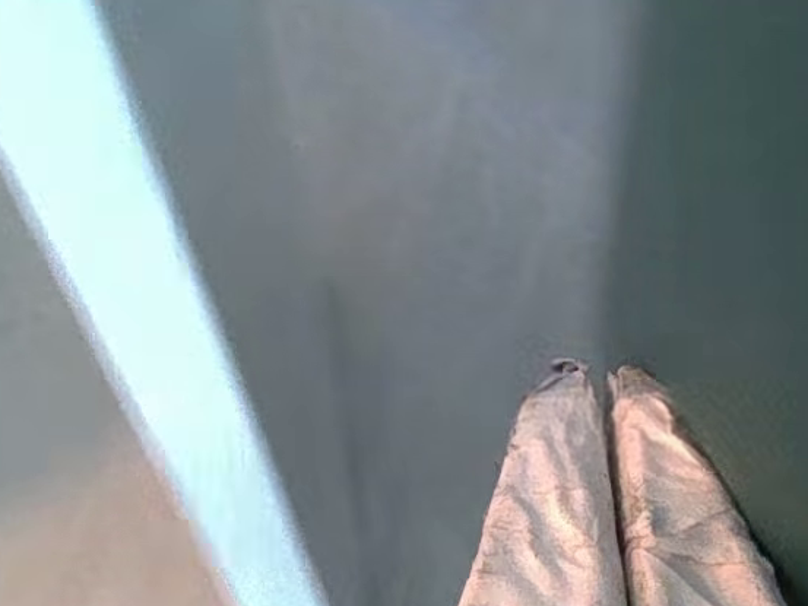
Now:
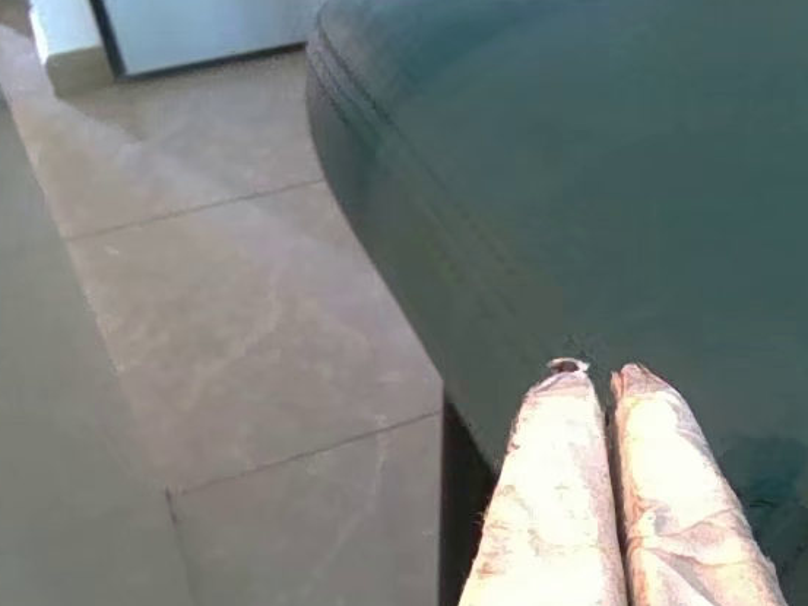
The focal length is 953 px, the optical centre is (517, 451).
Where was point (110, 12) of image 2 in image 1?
out of view
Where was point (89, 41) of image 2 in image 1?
out of view
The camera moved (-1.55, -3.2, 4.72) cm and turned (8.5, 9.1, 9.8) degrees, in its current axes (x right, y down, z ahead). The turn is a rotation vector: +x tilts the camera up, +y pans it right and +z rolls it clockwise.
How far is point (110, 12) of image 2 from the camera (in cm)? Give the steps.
Match in image 1: out of view, so can't triangulate
Depth by eye ≈ 162.3 cm
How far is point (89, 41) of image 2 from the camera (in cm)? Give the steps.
Match in image 1: out of view, so can't triangulate
Depth by eye ≈ 164.2 cm
